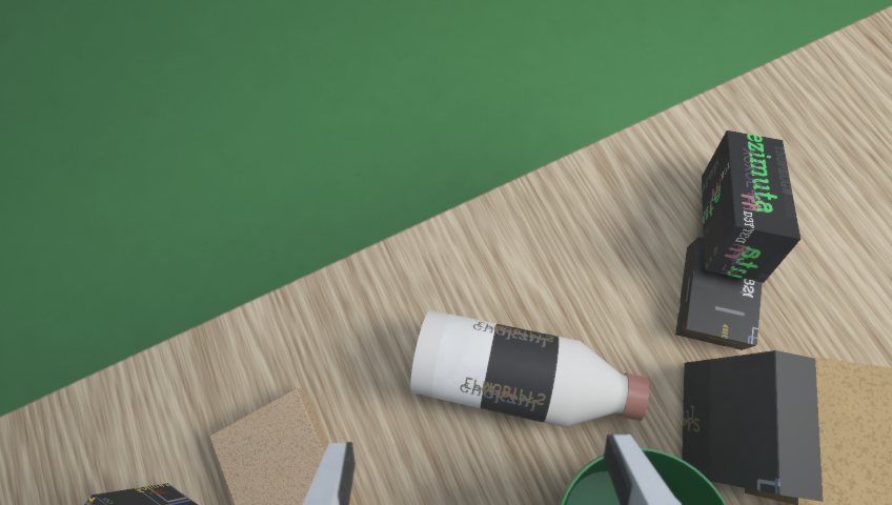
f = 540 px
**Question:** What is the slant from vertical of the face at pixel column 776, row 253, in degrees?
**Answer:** 20 degrees

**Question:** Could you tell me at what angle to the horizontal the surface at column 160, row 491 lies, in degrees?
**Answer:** 90 degrees

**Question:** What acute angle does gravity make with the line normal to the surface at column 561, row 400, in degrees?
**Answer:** 30 degrees

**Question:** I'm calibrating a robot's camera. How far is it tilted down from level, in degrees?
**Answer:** 71 degrees

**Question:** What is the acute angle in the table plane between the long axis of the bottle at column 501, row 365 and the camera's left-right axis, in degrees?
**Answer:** 13 degrees

